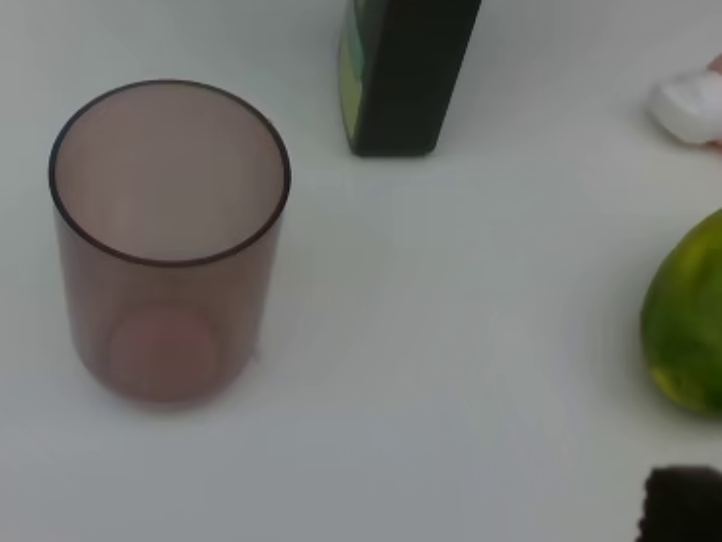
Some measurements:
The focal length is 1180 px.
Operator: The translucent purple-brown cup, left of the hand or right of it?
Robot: left
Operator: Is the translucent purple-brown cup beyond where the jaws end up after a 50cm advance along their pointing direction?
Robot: no
